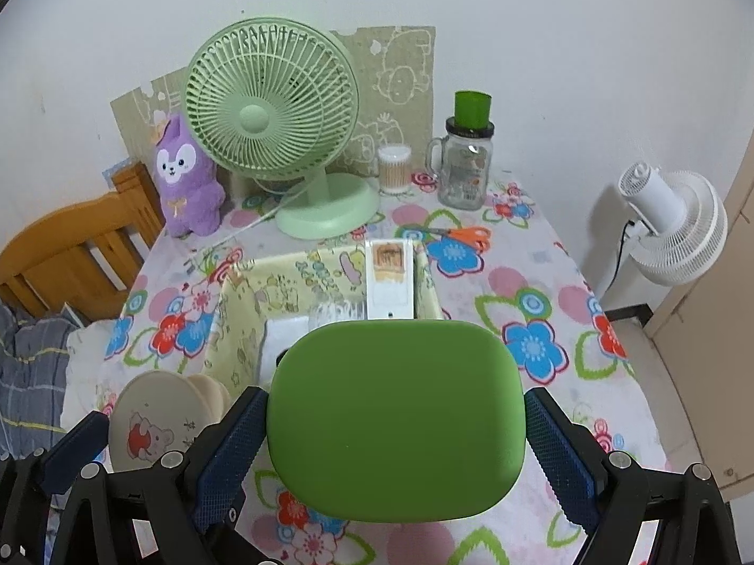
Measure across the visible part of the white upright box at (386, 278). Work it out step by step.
Physical span ≈ 4.4 cm
Edges: (365, 279), (413, 278)
Apparent span = √((413 − 365)² + (279 − 278)²) = 48 px
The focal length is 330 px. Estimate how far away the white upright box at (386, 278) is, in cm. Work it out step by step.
Depth = focal length × physical span / apparent span = 330 × 4.4 / 48 = 30.3 cm
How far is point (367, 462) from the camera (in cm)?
9.5
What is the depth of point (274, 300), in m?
0.337
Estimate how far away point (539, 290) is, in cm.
39.4
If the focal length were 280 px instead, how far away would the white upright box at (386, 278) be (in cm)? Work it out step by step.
Depth = focal length × physical span / apparent span = 280 × 4.4 / 48 = 25.7 cm
